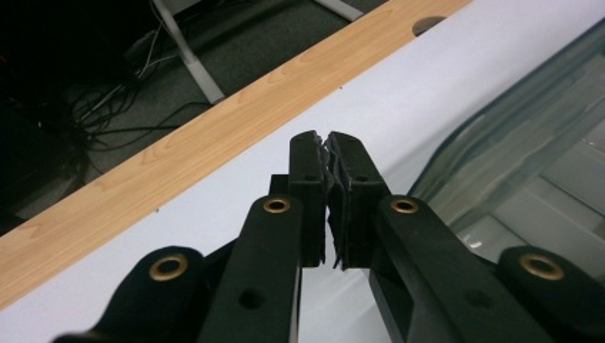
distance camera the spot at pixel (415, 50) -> Approximately 31.0 centimetres.
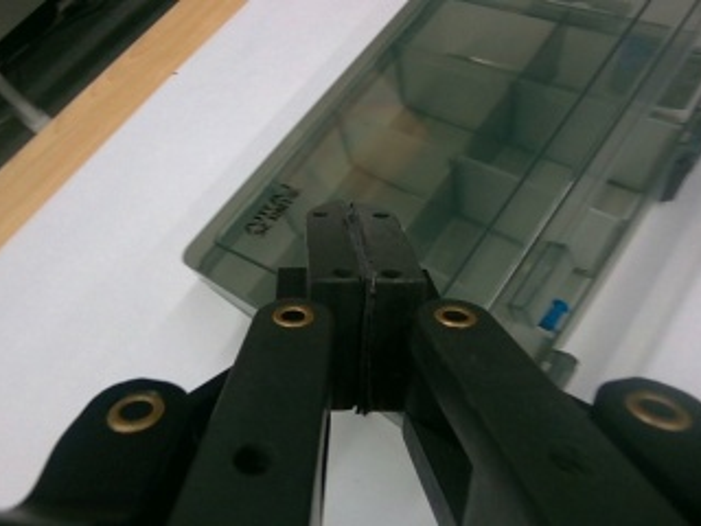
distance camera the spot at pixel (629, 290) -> Approximately 20.2 centimetres.
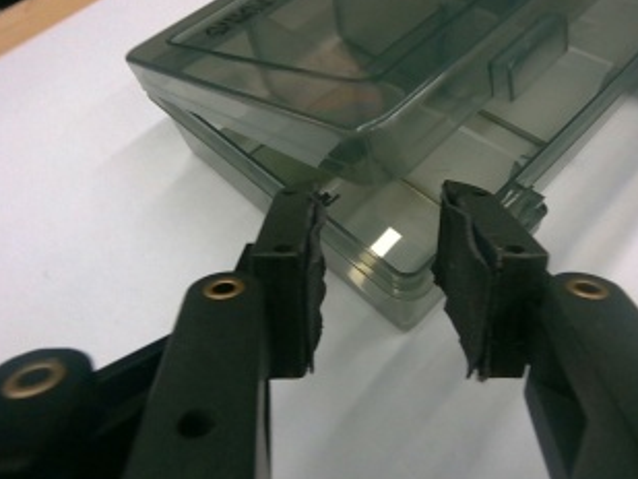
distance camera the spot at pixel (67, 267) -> Approximately 17.4 centimetres.
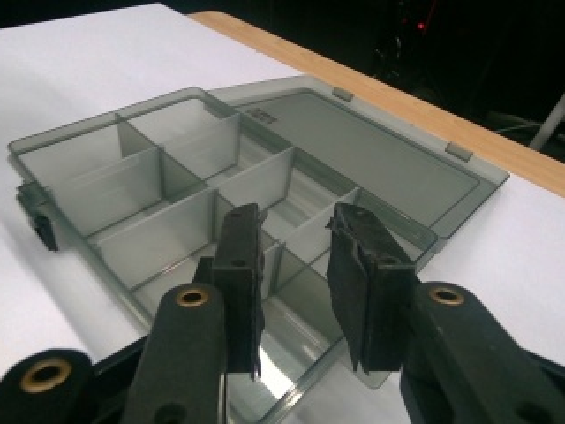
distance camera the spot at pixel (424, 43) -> Approximately 176.4 centimetres.
